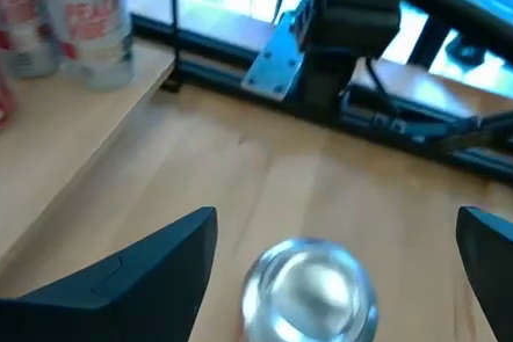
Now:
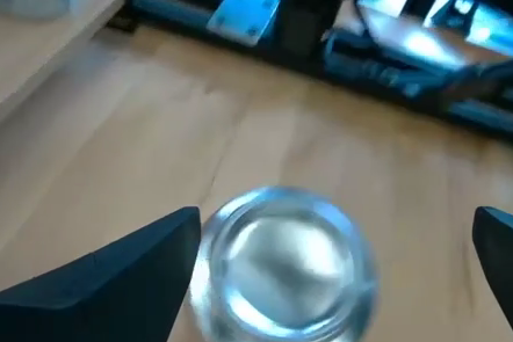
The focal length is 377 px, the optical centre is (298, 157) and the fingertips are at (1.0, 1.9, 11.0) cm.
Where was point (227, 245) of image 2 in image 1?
[271, 282]
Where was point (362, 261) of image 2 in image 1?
[368, 294]
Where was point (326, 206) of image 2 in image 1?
[341, 253]
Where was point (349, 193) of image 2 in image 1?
[362, 232]
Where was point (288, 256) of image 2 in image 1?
[314, 290]
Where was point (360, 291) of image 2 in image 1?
[367, 316]
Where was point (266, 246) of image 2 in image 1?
[299, 283]
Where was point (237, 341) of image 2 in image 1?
out of view
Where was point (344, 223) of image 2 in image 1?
[355, 265]
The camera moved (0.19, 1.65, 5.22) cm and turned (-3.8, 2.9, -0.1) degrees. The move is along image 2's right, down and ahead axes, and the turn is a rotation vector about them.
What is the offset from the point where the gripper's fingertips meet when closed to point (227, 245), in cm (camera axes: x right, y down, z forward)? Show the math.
Same point in image 1: (271, 282)
Lens distortion: small
Without the rotation = (271, 282) rotated by (3.8, -2.9, 0.1) degrees = (252, 255)
Disparity in x = 252 − 227 = 25 px
Pixels from centre = 252 − 298 = -46 px
Depth = (focal length × move right − pixels from centre × move ahead) / disparity = (377 × 0.19 − (-46) × 5.22) / 25 = (71.63 − (-240.12)) / 25 = 311.75 / 25 = 12.5 cm
Right of the camera = (x − centre x) × depth / focal length = (227 − 298) × 12.5 / 377 = -2.4 cm
Down from the camera = (y − centre y) × depth / focal length = (245 − 157) × 12.5 / 377 = 2.9 cm
Offset = (right, down, depth) − fingertips = (-2.4, 2.9, 12.5) − (1.0, 1.9, 11.0) = (-3.4, 1.0, 1.5) cm
Between the fingers? maybe
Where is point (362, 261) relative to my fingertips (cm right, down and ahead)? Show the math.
Same point in image 1: (368, 294)
Lens distortion: small
Without the rotation = (368, 294) rotated by (3.8, -2.9, 0.1) degrees = (347, 265)
Disparity in x = 347 − 362 = -15 px
Pixels from centre = 347 − 298 = 49 px
Depth = (focal length × move right − pixels from centre × move ahead) / disparity = (377 × 0.19 − 49 × 5.22) / (-15) = (71.63 − 255.78) / (-15) = -184.15 / (-15) = 12.3 cm
Right of the camera = (x − centre x) × depth / focal length = (362 − 298) × 12.3 / 377 = 2.1 cm
Down from the camera = (y − centre y) × depth / focal length = (261 − 157) × 12.3 / 377 = 3.4 cm
Offset = (right, down, depth) − fingertips = (2.1, 3.4, 12.3) − (1.0, 1.9, 11.0) = (1.1, 1.5, 1.3) cm
Between the fingers? no
